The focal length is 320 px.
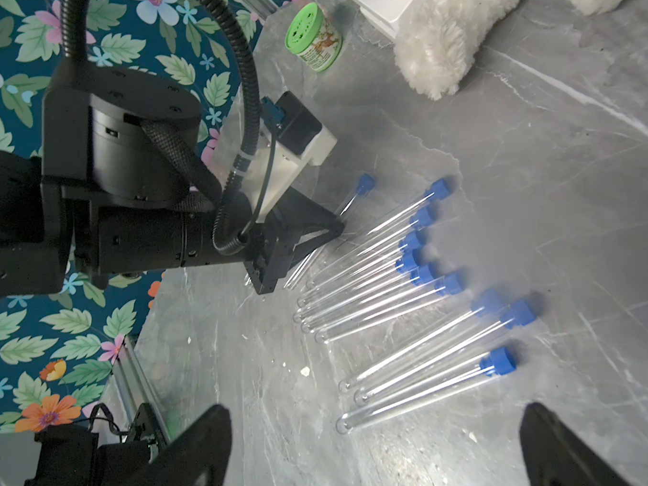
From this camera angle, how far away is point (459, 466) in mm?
204

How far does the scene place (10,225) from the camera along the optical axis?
18.9cm

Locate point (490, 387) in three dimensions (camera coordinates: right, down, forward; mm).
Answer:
(112, 90, 203)

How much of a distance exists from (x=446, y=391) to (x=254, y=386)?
24.0 centimetres

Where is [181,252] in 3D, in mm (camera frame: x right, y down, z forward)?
(-96, 5, 237)

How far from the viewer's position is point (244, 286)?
0.466 metres

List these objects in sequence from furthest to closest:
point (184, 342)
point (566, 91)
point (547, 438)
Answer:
point (184, 342), point (566, 91), point (547, 438)

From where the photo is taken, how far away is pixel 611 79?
0.196m

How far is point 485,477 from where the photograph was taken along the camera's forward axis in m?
0.192

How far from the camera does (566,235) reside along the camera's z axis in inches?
7.58

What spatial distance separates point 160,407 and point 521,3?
0.673m

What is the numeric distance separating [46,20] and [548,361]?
815 millimetres

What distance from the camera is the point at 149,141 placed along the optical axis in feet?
0.585

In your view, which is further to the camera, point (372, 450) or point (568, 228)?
point (372, 450)

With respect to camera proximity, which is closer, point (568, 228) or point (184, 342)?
point (568, 228)

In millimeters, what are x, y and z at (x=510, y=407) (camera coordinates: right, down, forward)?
(119, 97, 191)

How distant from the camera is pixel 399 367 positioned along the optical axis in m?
0.257

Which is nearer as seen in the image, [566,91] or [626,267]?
[626,267]

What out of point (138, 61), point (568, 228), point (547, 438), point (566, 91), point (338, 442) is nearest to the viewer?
point (547, 438)

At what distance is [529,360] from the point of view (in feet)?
0.623

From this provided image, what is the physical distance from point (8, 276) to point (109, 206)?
0.192 ft

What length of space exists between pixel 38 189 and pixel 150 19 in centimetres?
60.4

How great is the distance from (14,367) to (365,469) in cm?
71.4
